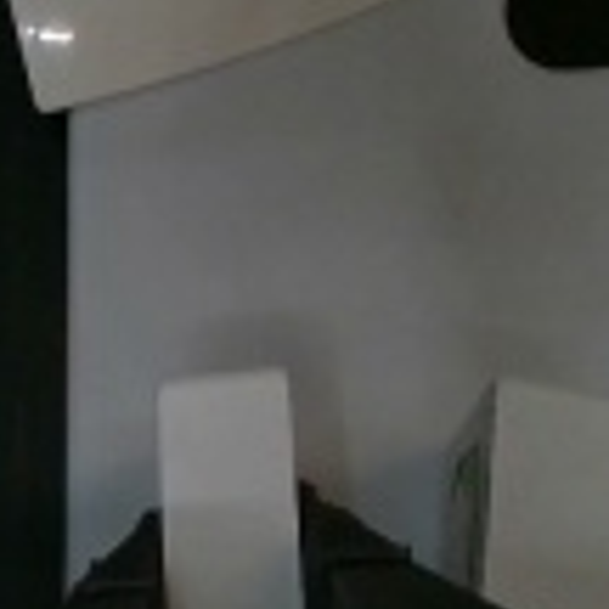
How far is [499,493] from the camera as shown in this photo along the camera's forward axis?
134 mm

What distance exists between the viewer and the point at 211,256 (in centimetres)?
17.1

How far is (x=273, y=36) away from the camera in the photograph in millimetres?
182

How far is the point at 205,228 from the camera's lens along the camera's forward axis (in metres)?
0.173

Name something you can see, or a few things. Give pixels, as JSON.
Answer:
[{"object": "white cutting board", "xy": [448, 301]}]

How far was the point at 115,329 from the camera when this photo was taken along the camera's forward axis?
6.57 inches

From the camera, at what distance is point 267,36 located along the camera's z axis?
0.182 metres

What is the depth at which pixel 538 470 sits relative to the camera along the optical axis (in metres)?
0.135
